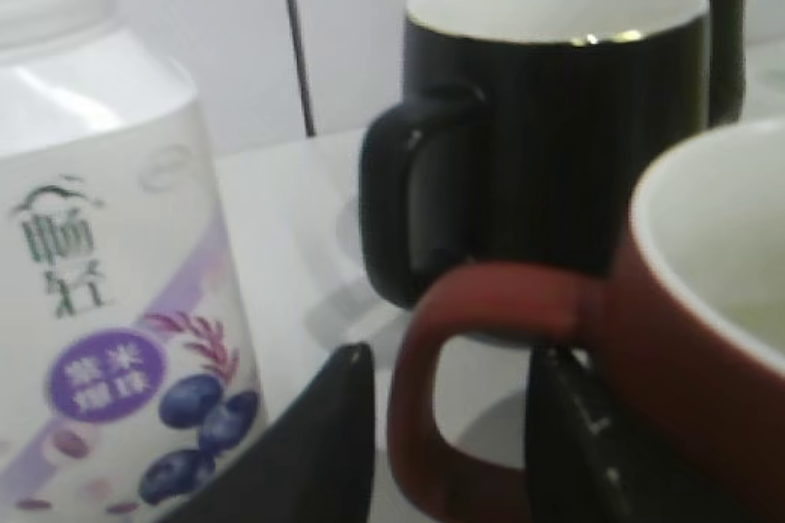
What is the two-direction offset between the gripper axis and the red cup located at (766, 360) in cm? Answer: 3.4 to the right, then 3.0 up
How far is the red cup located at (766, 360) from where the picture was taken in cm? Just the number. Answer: 8.1
